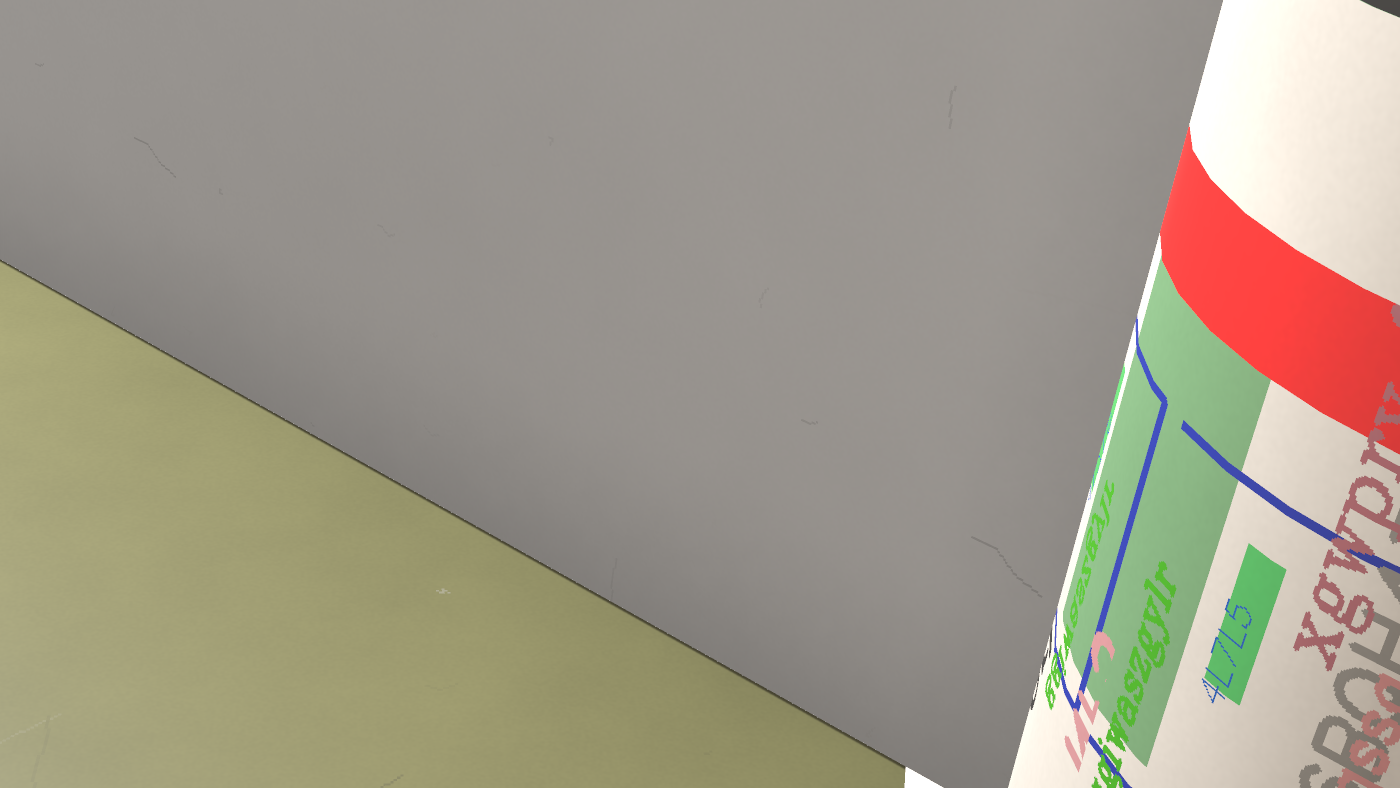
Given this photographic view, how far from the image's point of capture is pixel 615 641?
1.020 feet

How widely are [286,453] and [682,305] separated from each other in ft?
0.350

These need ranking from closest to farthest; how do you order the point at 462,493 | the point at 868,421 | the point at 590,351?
1. the point at 868,421
2. the point at 590,351
3. the point at 462,493

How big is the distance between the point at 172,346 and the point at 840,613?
17.0 cm

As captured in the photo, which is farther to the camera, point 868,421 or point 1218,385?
point 868,421

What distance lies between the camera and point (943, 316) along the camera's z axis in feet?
0.842

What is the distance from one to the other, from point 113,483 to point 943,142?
0.179m

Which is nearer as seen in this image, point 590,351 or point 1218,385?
point 1218,385

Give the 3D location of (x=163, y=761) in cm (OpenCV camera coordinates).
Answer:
(-8.3, 5.7, 27.0)

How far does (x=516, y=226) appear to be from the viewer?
0.995ft

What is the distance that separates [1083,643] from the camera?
0.612ft

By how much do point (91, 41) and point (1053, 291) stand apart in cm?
21.7

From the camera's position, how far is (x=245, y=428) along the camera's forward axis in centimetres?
35.8

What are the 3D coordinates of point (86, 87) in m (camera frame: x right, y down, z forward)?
(-0.128, -0.064, 0.366)

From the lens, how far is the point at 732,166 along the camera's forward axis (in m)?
0.271

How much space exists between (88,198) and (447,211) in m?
0.110

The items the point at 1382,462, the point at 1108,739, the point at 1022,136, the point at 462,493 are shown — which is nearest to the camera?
the point at 1382,462

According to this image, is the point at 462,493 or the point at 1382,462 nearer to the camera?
the point at 1382,462

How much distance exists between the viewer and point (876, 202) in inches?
10.13

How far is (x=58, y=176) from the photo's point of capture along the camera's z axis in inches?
15.06

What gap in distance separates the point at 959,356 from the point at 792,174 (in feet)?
0.123

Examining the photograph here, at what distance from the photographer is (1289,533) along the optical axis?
0.506 feet

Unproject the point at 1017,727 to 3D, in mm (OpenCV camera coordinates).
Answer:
(50, 52, 273)
